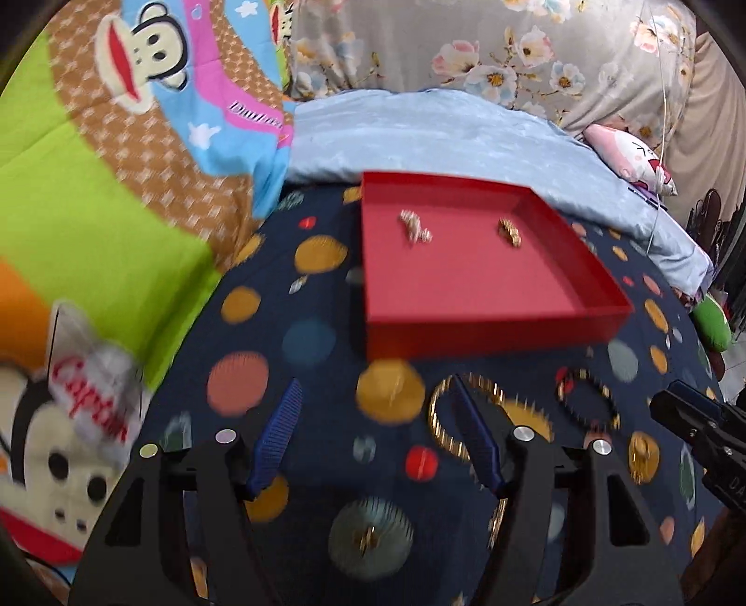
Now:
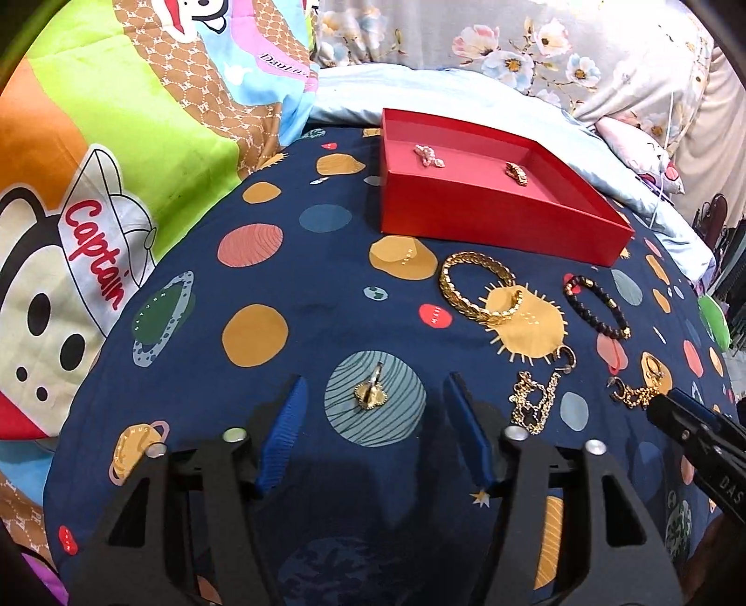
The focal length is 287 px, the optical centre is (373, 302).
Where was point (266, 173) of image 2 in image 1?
[244, 271]
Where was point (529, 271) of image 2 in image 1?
[520, 379]
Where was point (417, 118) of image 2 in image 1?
[400, 178]
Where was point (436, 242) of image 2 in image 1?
[423, 362]
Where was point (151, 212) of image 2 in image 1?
[133, 352]
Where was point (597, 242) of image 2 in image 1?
[595, 323]
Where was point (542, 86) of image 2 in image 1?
[526, 98]
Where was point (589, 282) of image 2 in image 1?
[582, 373]
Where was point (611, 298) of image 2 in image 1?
[604, 384]
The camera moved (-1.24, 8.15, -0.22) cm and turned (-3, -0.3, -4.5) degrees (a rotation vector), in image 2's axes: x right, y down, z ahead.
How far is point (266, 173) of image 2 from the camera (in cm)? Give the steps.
In image 1: (244, 271)
Lens distortion: too large to triangulate
Depth ≈ 26.9 cm
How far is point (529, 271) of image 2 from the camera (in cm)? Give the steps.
In image 1: (520, 379)
Lens distortion: too large to triangulate
Depth ≈ 19.8 cm
